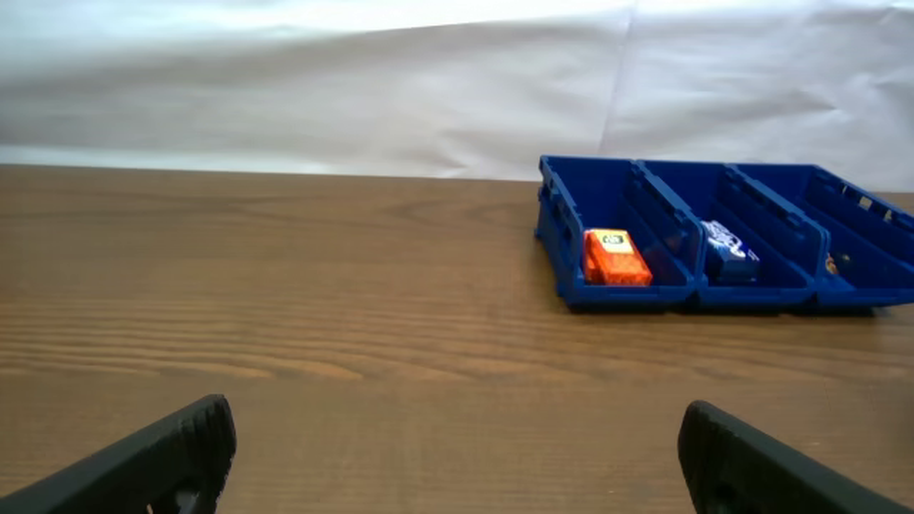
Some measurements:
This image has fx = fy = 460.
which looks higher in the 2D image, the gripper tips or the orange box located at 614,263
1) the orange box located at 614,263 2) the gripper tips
1) the orange box located at 614,263
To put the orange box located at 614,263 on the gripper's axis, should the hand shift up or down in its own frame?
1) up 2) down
2) down
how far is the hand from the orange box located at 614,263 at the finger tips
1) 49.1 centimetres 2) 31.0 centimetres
2) 31.0 centimetres
